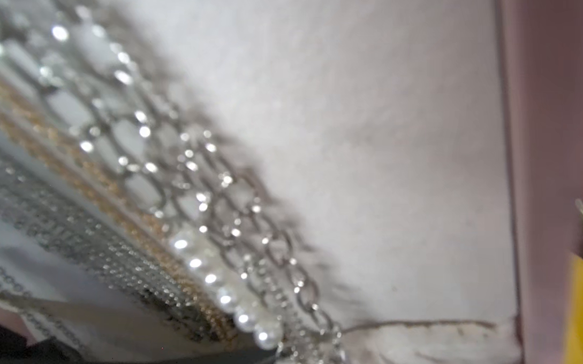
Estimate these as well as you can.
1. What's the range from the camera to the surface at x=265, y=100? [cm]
5.3
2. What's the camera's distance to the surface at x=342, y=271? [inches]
3.2
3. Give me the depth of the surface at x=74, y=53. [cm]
5.8
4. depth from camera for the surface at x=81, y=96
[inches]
2.5
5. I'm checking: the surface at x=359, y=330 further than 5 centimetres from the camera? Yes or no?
Yes.
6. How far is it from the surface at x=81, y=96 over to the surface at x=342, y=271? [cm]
5.9
